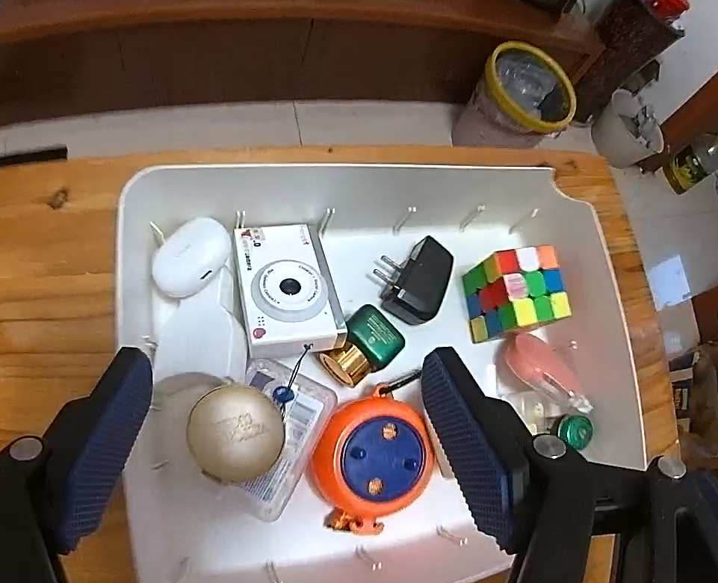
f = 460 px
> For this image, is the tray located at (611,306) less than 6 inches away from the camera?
No.
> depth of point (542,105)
Approx. 40.8 inches.
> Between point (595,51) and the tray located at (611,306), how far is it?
Approx. 45.6 inches.
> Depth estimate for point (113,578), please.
Approx. 8.7 inches.
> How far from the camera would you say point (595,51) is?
Approx. 42.1 inches.
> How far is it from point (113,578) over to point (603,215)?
Approx. 20.4 inches.
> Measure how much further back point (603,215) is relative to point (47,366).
Approx. 7.2 inches.
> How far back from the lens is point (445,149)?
Approx. 15.0 inches.
